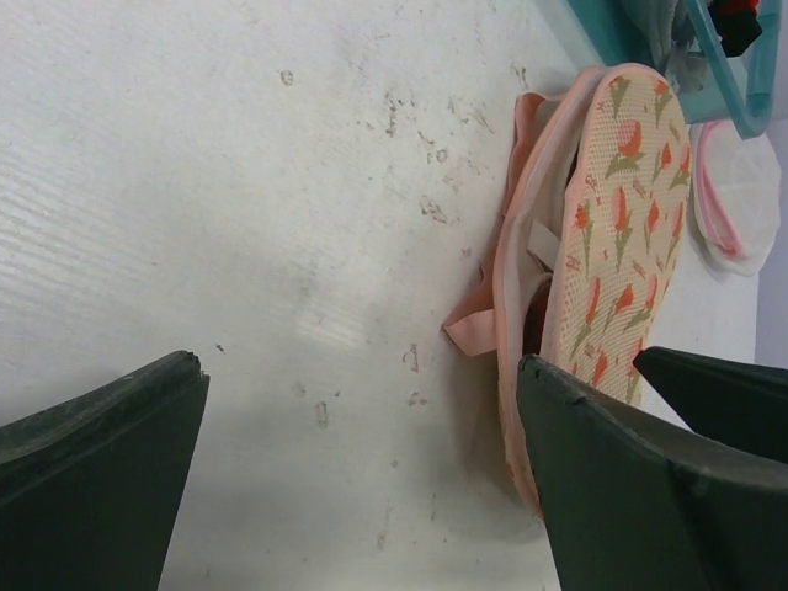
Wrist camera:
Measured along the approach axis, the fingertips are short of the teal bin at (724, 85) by 27 cm.
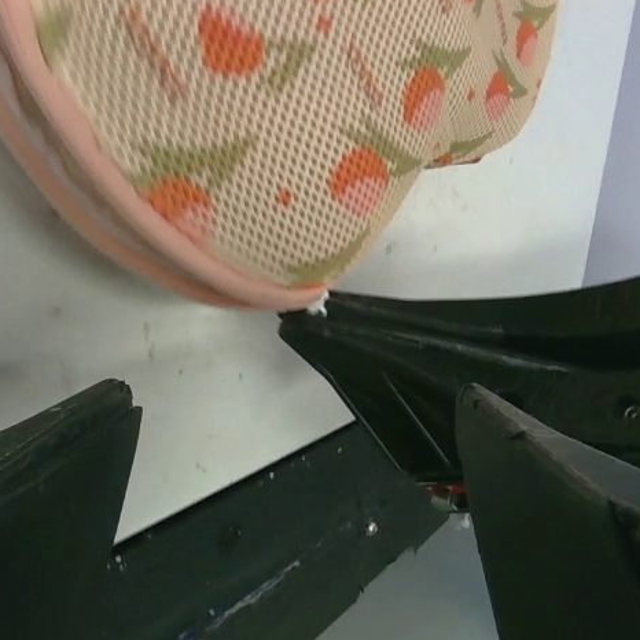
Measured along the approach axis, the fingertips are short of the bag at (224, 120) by 6 cm.
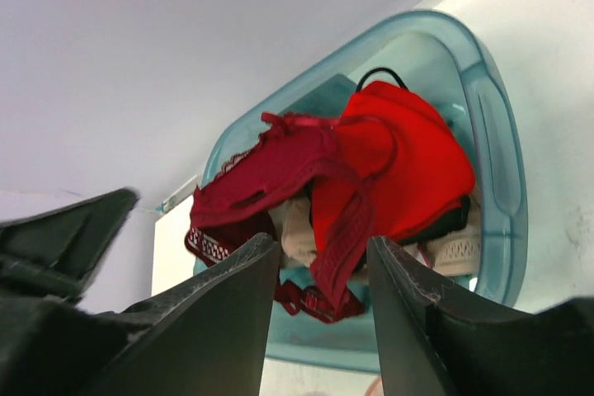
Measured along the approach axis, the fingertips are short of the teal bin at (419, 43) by 17 cm.
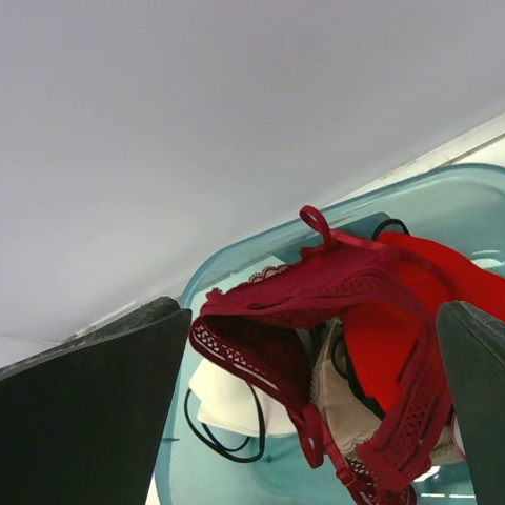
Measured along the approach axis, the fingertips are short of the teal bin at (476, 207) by 15 cm.
